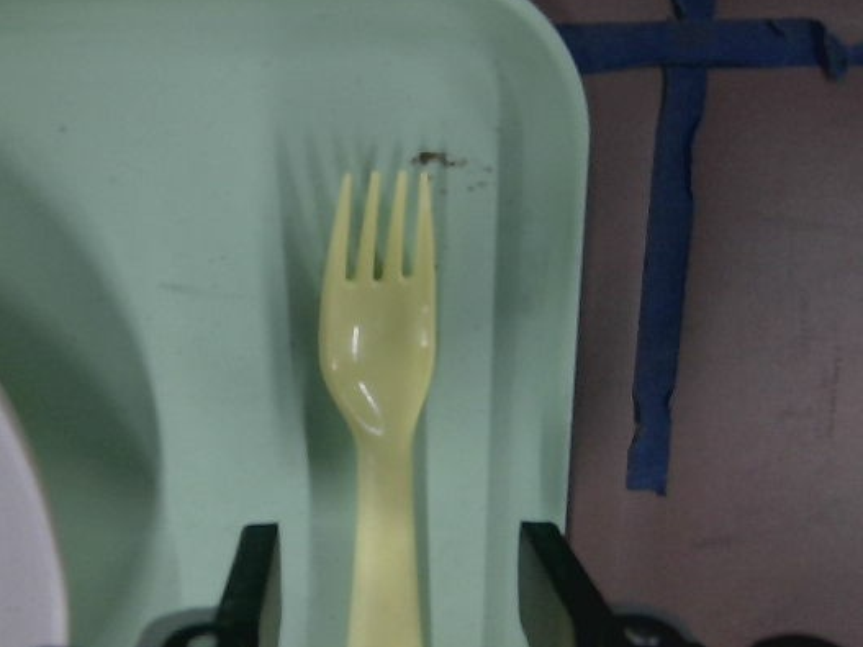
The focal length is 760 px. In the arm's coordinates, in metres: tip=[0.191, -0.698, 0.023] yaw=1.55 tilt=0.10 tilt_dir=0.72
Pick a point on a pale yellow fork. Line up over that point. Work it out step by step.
Pale yellow fork: at (377, 320)
Going straight down, the gripper lands at: (385, 517)
Error right in the picture: about -0.002 m
Error up in the picture: about 0.049 m
Picture right, in the arm's axes = (cos(yaw), sin(yaw)) = (cos(1.55), sin(1.55)) = (0.021, 1.000)
Picture up, in the arm's axes = (-sin(yaw), cos(yaw)) = (-1.000, 0.021)
Move = error right * picture right + error up * picture up = -0.002 * (0.021, 1.000) + 0.049 * (-1.000, 0.021) = (-0.049, -0.001) m
Target = tip + move = (0.191, -0.698) + (-0.049, -0.001) = (0.142, -0.699) m
Distance to move = sqrt((-0.049)^2 + (-0.001)^2) = 0.049 m
Lined up to begin with (within 0.02 m)? 0.049 >= 0.02, so no
